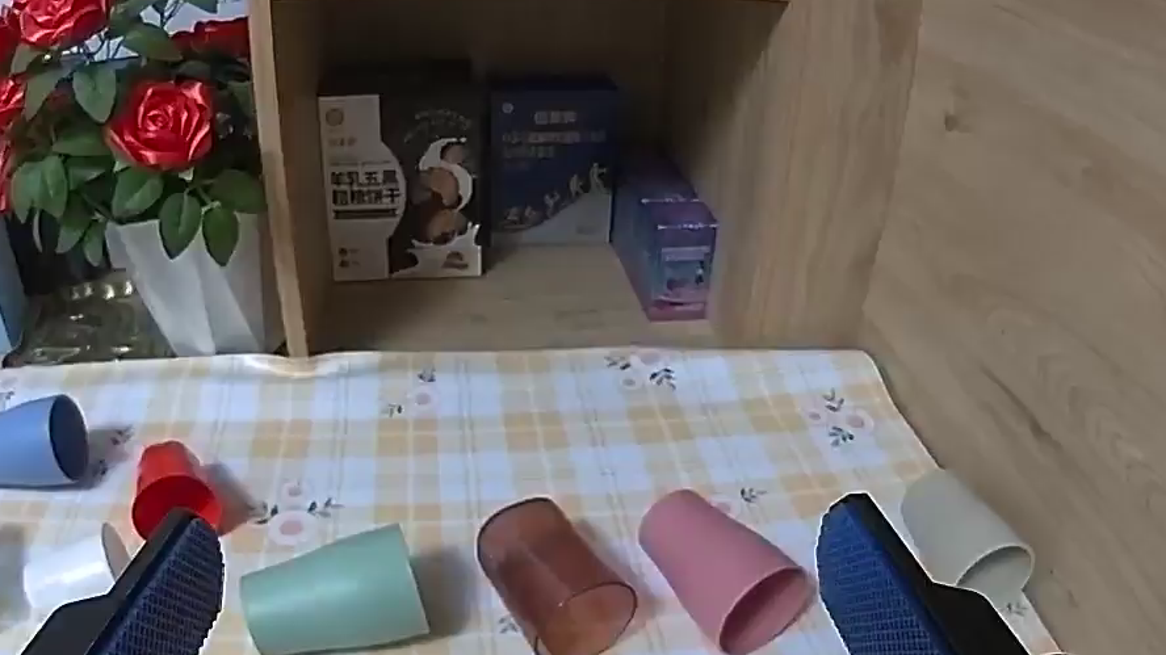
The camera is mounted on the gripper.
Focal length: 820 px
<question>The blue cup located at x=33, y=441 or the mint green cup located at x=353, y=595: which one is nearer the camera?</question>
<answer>The mint green cup.</answer>
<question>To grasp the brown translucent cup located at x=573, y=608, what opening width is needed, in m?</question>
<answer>It's about 0.062 meters across.</answer>
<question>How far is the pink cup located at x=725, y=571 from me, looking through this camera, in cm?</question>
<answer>Somewhere near 46.3 centimeters.</answer>
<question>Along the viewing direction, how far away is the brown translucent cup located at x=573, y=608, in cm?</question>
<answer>About 48.5 centimeters from the camera.</answer>
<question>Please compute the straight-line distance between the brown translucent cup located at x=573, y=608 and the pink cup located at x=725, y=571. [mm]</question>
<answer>Around 98 millimeters, point to point.</answer>
